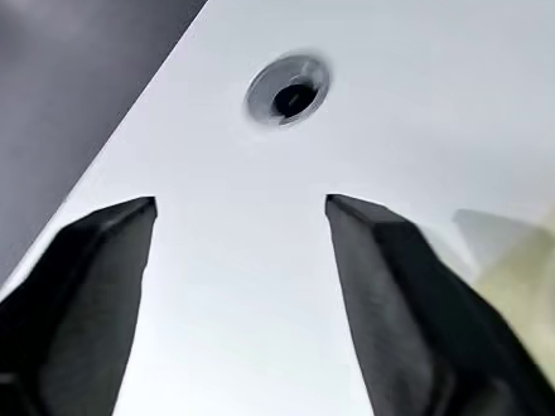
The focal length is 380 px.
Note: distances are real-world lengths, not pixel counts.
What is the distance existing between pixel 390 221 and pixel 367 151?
13.1cm

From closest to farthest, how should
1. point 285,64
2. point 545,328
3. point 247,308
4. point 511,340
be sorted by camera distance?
point 511,340 < point 545,328 < point 247,308 < point 285,64

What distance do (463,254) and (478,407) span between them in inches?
4.53

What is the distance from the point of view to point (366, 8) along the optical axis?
24.8 centimetres

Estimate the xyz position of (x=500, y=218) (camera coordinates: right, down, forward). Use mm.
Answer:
(88, 4, 154)

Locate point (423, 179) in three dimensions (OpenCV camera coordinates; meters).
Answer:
(0.067, -0.013, 0.178)

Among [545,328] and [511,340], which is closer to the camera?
[511,340]

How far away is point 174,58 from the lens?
34.3 cm

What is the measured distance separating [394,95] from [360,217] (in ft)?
0.485

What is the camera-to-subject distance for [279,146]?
0.236m

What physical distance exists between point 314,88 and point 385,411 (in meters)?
0.203

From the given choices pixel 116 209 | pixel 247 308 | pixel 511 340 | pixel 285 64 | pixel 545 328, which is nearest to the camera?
pixel 511 340

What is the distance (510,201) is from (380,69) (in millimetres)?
106

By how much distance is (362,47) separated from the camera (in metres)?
0.235

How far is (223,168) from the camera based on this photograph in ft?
0.832

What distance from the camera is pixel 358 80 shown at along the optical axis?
0.738 feet

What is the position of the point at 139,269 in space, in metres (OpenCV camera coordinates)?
(-0.033, 0.015, 0.091)

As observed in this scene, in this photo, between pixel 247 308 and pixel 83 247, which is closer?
pixel 83 247

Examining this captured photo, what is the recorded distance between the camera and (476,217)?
0.523 ft

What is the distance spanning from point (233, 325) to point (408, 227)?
0.146 metres

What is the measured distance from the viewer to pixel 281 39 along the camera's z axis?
28.0 cm

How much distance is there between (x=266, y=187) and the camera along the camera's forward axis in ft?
0.744

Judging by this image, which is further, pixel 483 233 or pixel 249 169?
pixel 249 169
